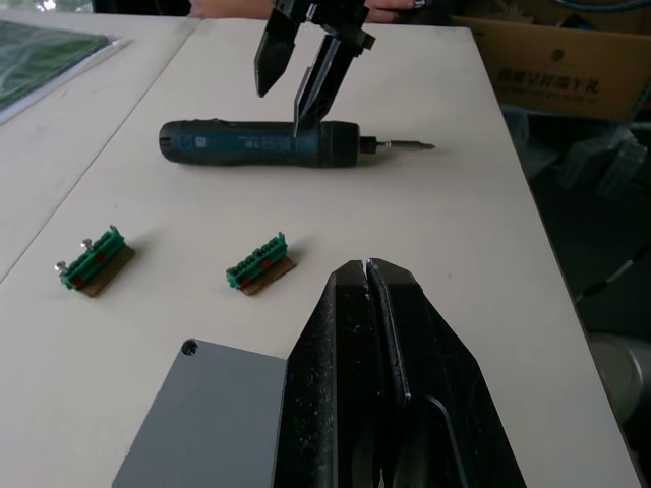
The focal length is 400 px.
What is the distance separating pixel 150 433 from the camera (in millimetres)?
156

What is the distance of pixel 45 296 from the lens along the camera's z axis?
267mm

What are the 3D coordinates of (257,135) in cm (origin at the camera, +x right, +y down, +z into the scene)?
(-5.6, -8.9, 33.1)

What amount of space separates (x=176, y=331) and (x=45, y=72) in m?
0.424

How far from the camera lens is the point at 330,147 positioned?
332 millimetres

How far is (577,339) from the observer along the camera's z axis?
246mm

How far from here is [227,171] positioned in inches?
13.92

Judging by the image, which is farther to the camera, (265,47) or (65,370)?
(265,47)

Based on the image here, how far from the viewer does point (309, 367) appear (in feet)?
0.209

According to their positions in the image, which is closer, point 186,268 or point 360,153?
point 186,268

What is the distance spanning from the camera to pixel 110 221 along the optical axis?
0.313 metres

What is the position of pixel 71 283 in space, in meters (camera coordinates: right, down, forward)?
(-0.166, 0.026, 0.258)

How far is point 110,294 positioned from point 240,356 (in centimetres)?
14.1

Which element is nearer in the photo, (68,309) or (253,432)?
(253,432)

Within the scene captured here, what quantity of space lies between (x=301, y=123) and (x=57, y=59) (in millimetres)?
408

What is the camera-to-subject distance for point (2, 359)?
0.238 m

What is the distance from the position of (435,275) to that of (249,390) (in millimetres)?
158
